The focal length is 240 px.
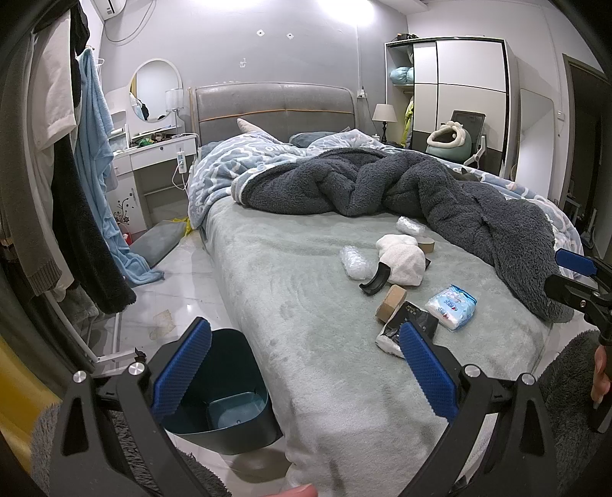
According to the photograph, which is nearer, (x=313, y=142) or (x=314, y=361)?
(x=314, y=361)

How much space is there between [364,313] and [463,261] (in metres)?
0.254

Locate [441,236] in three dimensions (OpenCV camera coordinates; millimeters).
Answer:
(313, -39, 468)

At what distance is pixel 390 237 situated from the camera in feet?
1.248

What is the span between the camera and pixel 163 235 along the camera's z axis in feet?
4.345

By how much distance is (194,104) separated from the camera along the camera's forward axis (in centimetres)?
134.7

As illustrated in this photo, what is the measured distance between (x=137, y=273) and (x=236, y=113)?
131.2 cm

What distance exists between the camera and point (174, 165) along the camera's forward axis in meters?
1.528

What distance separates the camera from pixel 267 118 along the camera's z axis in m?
1.630

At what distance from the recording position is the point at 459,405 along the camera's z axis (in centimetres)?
5.1

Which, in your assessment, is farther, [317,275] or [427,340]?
[317,275]

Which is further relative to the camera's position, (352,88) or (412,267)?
(352,88)

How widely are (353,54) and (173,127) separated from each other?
6.410ft

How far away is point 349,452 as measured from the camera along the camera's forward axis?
0.154 meters

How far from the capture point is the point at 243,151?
3.279 feet

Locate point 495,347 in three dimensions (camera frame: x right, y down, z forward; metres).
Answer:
(0.241, 0.118, 0.204)

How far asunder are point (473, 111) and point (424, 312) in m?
2.277
